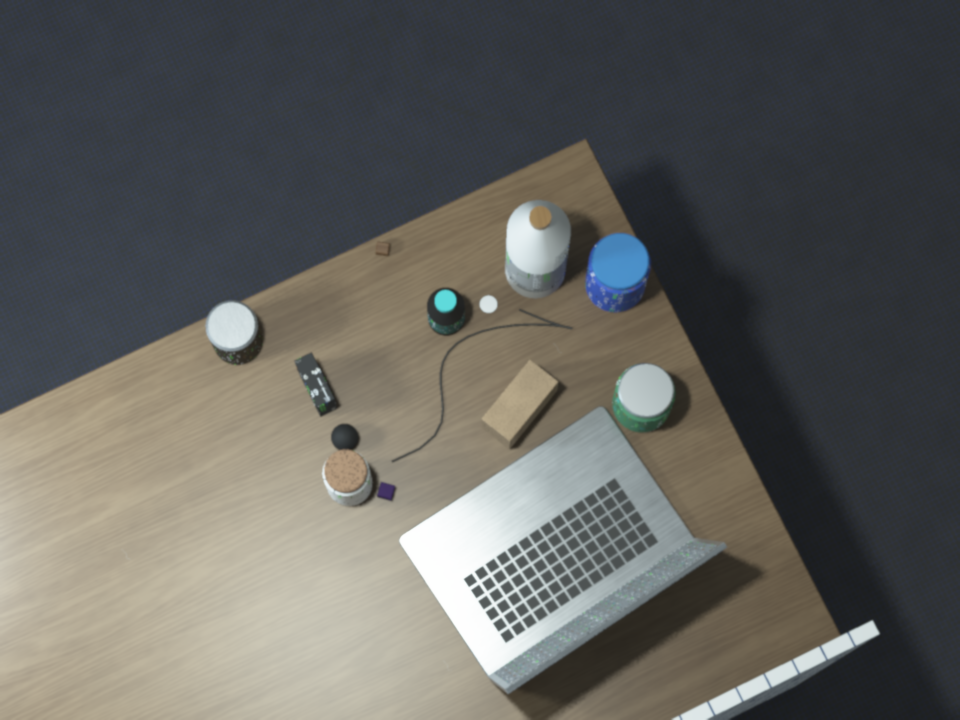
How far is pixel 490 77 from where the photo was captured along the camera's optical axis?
185.47 inches

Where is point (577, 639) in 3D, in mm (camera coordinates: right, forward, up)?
(131, 3558, -376)

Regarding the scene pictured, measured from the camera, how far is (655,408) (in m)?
3.725

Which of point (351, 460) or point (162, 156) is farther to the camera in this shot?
point (162, 156)

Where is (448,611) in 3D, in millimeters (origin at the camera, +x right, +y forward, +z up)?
(-45, 3772, -359)

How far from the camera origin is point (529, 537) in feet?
12.444

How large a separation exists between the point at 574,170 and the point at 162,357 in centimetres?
66.6

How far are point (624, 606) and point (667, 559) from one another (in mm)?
194

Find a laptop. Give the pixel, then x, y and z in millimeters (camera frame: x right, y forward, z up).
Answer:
(553, 549), at (105, 3789, -272)

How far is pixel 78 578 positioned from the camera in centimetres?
379.3

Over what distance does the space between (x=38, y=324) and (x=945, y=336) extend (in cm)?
158.6

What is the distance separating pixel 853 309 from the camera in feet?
15.189

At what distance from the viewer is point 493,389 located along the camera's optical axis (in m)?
3.847

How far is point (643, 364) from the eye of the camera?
3737 millimetres

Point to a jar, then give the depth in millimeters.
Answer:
(617, 272), 3727 millimeters

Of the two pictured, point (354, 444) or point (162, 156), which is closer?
point (354, 444)

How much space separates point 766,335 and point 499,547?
1.005 m

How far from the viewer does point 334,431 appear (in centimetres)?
380.2
